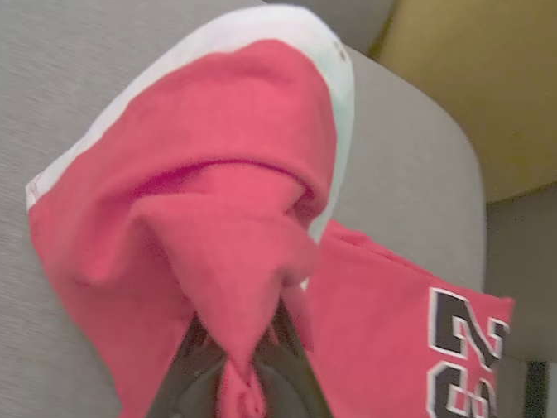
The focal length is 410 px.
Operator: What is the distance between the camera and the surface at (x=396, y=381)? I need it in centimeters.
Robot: Maybe 27.7cm.
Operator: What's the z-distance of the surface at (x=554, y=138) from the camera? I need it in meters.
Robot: 0.479m.
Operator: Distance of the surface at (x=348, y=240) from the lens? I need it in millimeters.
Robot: It's 301mm away.
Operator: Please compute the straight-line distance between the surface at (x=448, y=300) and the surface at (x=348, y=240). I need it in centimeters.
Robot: That's roughly 9.3cm.
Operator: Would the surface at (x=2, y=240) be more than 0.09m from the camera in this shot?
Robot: yes
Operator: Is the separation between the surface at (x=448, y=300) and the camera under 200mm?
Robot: no
